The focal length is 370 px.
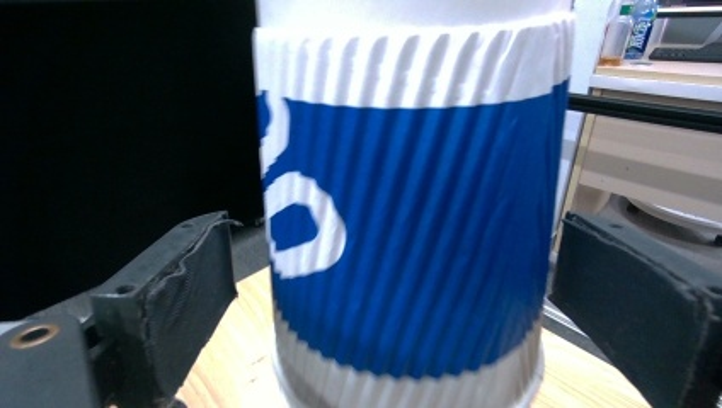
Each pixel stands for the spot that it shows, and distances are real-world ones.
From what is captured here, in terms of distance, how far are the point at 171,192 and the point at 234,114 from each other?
1.091 feet

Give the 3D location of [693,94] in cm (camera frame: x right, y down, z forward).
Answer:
(91.4, -30.0, 100.8)

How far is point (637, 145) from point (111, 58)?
1597mm

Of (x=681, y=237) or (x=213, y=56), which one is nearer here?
(x=213, y=56)

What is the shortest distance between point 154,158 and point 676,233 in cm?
207.3

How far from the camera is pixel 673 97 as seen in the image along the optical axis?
104.1 cm

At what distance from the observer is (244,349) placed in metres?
0.450

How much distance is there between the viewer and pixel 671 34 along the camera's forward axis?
155.8 centimetres

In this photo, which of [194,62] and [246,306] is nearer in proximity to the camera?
[246,306]

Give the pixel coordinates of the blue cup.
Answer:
(409, 221)

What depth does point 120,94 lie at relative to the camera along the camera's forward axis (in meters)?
1.012

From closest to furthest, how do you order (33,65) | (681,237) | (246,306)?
(246,306) < (33,65) < (681,237)

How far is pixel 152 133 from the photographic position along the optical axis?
3.627 feet

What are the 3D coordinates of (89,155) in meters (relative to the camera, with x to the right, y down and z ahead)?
(-0.755, -0.134, 1.023)

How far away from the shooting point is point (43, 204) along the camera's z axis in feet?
3.276

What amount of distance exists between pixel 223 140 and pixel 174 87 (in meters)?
0.228

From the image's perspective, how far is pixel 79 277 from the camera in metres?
1.131

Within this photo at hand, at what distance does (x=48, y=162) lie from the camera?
96.9 cm
